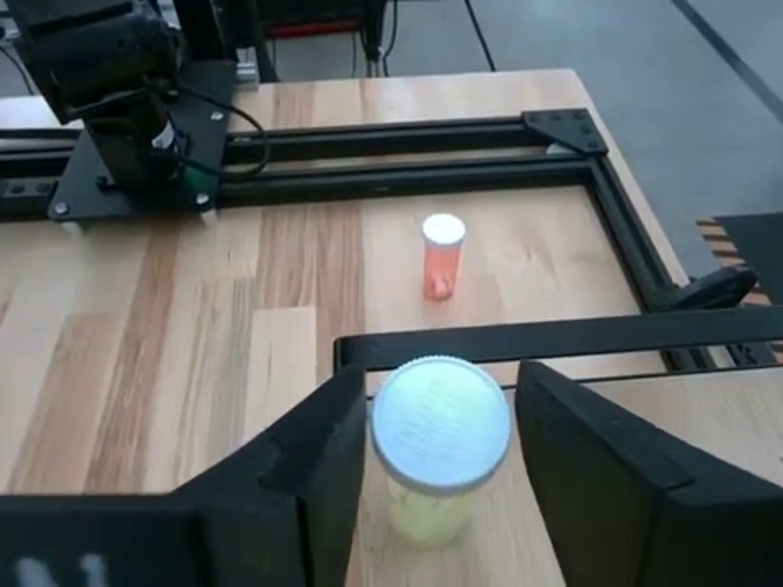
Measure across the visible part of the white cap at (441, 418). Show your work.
Physical size ≈ 2.6 cm
Endpoints: (441, 357), (441, 494)
Size in pixels = 494 - 357 = 137 px
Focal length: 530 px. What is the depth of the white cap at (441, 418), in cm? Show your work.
Depth = focal length * physical size / size in pixels = 530 * 2.6 / 137 = 10.1 cm
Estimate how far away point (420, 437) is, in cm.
9.7
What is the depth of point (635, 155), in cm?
186.1
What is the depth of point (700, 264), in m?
1.541
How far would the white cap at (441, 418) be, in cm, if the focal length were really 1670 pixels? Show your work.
Depth = focal length * physical size / size in pixels = 1670 * 2.6 / 137 = 31.7 cm
